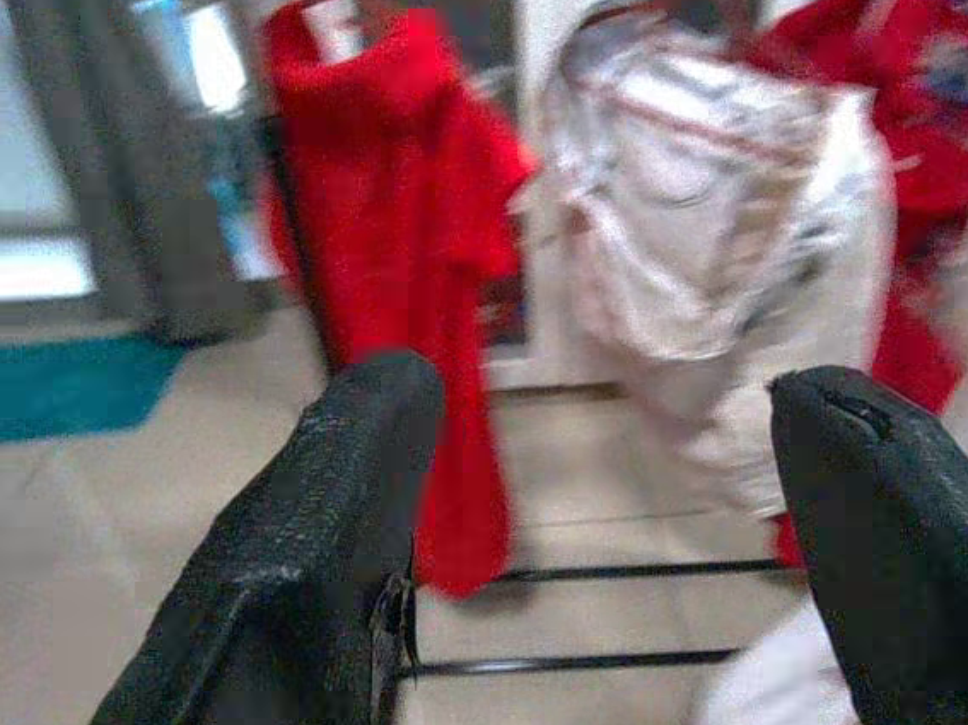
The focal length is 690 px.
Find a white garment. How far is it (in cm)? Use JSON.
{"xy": [728, 190], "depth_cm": 59.8}
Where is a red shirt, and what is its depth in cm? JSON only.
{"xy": [410, 166], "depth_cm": 54.0}
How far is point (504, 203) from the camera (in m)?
0.502
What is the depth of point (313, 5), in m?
0.591
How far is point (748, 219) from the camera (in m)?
0.605
